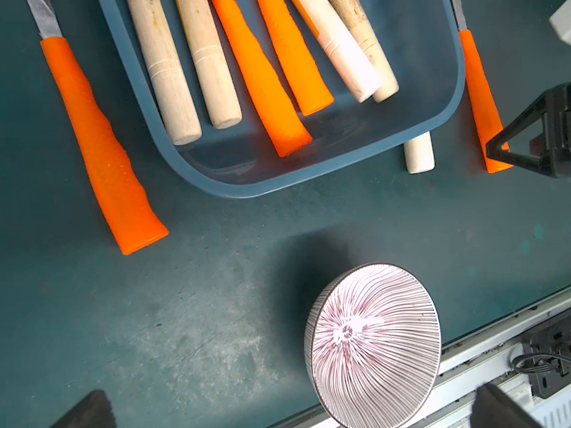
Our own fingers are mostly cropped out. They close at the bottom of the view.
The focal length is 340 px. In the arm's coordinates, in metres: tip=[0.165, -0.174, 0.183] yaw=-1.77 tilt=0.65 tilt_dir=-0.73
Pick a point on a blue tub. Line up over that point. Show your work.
Blue tub: pixel (230, 164)
Going straight down, the gripper lands at: (196, 316)
Error right in the image ≈ 0.023 m
Error up in the image ≈ 0.109 m
Image right, in the arm's axes = (cos(yaw), sin(yaw)) = (cos(-1.77), sin(-1.77)) = (-0.198, -0.980)
Image up, in the arm's axes = (-sin(yaw), cos(yaw)) = (0.980, -0.198)
Move = error right × image right + error up × image up = 0.023 × (-0.198, -0.980) + 0.109 × (0.980, -0.198) = (0.102, -0.044) m
New position = tip + move = (0.165, -0.174) + (0.102, -0.044) = (0.267, -0.218) m
Length of the move = √(0.102² + (-0.044)²) = 0.111 m
Lined up already (within 0.02 m)? 0.111 ≥ 0.02, so no
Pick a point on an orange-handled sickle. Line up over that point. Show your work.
Orange-handled sickle: pixel (302, 73)
Going straight down, the gripper lands at: (196, 316)
Error right in the image ≈ 0.077 m
Error up in the image ≈ 0.179 m
Image right, in the arm's axes = (cos(yaw), sin(yaw)) = (cos(-1.77), sin(-1.77)) = (-0.198, -0.980)
Image up, in the arm's axes = (-sin(yaw), cos(yaw)) = (0.980, -0.198)
Move = error right × image right + error up × image up = 0.077 × (-0.198, -0.980) + 0.179 × (0.980, -0.198) = (0.160, -0.111) m
New position = tip + move = (0.165, -0.174) + (0.160, -0.111) = (0.325, -0.285) m
Length of the move = √(0.160² + (-0.111)²) = 0.195 m
Lined up already (within 0.02 m)? 0.195 ≥ 0.02, so no
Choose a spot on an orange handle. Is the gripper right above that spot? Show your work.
Orange handle: pixel (135, 224)
Going straight down, the gripper lands at: (196, 316)
Error right in the image ≈ -0.043 m
Error up in the image ≈ 0.063 m
Image right, in the arm's axes = (cos(yaw), sin(yaw)) = (cos(-1.77), sin(-1.77)) = (-0.198, -0.980)
Image up, in the arm's axes = (-sin(yaw), cos(yaw)) = (0.980, -0.198)
Move = error right × image right + error up × image up = -0.043 × (-0.198, -0.980) + 0.063 × (0.980, -0.198) = (0.070, 0.030) m
New position = tip + move = (0.165, -0.174) + (0.070, 0.030) = (0.235, -0.144) m
Length of the move = √(0.070² + 0.030²) = 0.076 m
Lined up (within 0.02 m)? 0.076 ≥ 0.02, so no
